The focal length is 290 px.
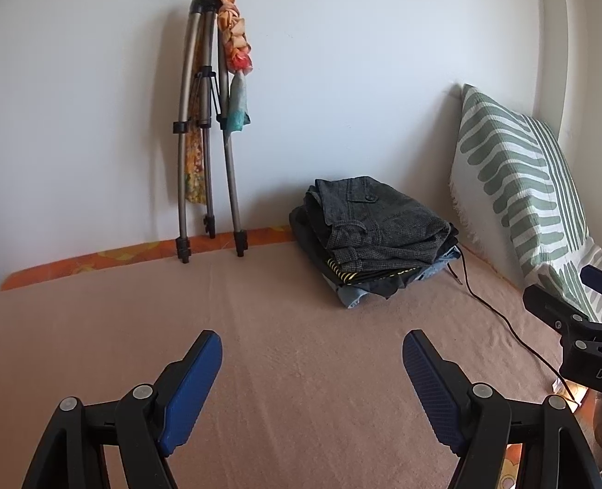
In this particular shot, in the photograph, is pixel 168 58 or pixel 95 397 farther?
pixel 168 58

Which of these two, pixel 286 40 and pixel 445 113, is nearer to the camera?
pixel 286 40

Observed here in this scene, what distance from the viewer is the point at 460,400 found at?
0.207 ft

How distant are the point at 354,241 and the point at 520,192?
1.534ft

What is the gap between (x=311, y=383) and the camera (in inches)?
11.99

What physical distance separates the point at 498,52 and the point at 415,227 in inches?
30.14

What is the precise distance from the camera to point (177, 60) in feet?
1.339

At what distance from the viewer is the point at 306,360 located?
1.101 ft

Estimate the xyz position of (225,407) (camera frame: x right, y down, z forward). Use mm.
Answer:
(-85, 177, 267)

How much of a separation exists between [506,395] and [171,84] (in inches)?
29.23

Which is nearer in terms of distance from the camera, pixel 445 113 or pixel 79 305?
pixel 79 305

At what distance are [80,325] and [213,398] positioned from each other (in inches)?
10.43

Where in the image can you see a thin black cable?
(499,315)

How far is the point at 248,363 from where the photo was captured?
324 millimetres

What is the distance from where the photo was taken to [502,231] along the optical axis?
22.65 inches

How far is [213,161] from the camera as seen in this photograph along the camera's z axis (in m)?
0.535

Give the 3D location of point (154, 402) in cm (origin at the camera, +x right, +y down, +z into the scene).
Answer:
(-4.4, 4.6, 6.7)

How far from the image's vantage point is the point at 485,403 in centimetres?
5.9
